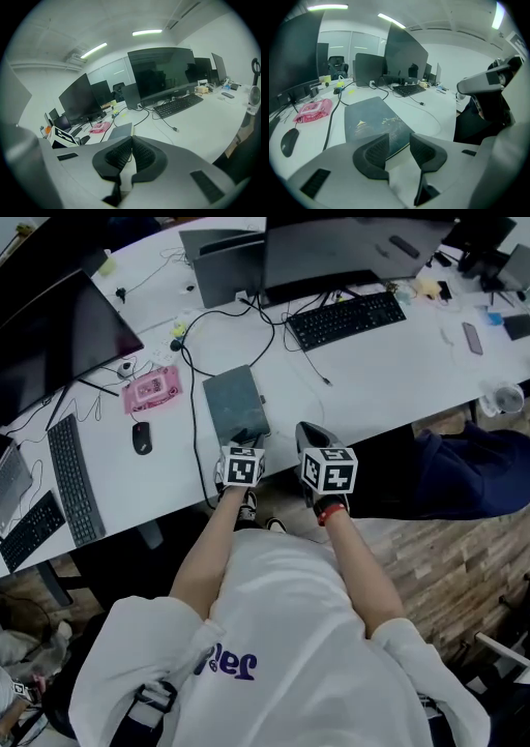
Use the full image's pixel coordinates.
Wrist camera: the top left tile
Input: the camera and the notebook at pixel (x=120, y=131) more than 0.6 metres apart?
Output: no
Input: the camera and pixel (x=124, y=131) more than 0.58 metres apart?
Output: no
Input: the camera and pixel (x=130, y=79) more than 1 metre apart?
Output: yes
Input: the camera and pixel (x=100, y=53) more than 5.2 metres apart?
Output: no
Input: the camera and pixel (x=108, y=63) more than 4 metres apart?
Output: no
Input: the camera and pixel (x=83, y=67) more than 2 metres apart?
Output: yes
